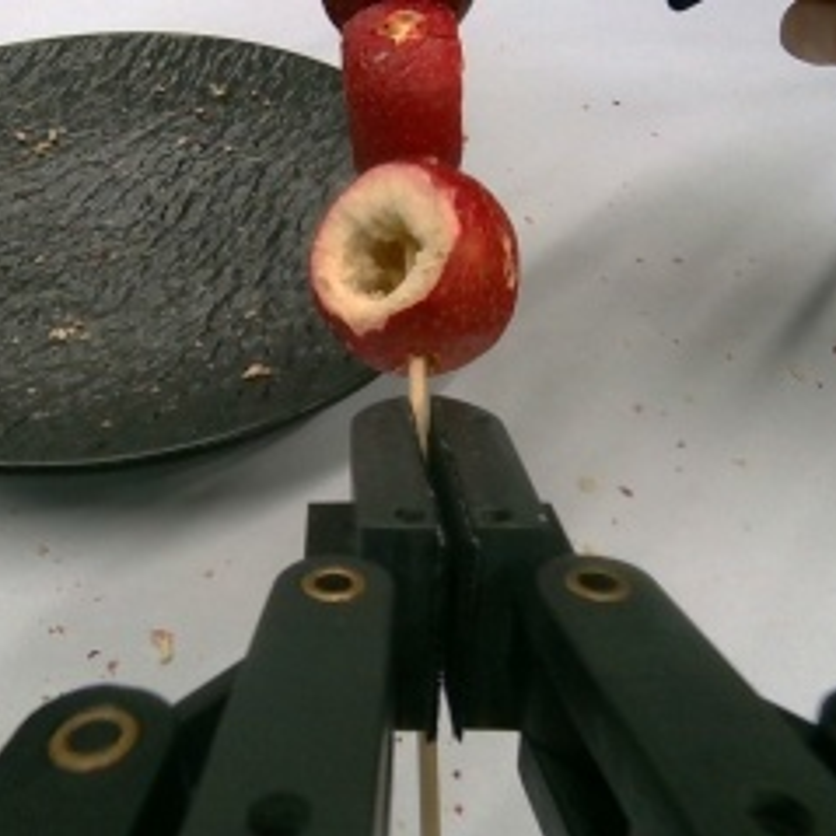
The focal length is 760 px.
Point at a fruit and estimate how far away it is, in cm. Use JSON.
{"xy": [418, 239], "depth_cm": 9.8}
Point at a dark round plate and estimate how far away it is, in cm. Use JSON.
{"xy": [12, 299], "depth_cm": 20.8}
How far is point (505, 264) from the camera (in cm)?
9.8
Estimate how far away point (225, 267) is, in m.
0.22
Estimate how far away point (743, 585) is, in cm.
17.4
